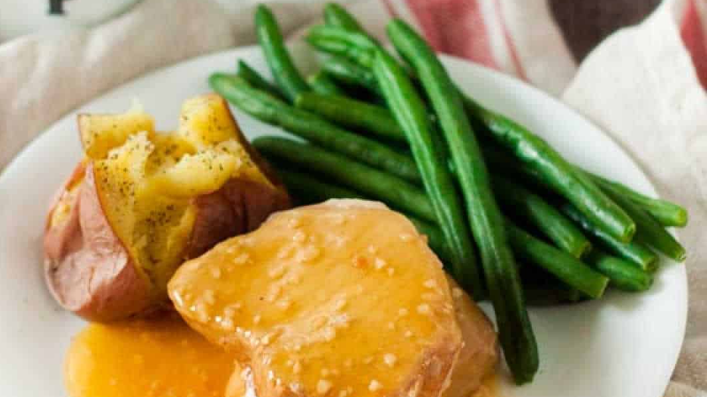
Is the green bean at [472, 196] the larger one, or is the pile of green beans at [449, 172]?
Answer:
The pile of green beans comes out bigger.
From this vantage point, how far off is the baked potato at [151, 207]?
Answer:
65.6 centimeters or so.
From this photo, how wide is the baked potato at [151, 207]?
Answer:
About 7.2 centimeters across.
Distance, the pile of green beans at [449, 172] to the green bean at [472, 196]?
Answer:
About 1.7 centimeters.
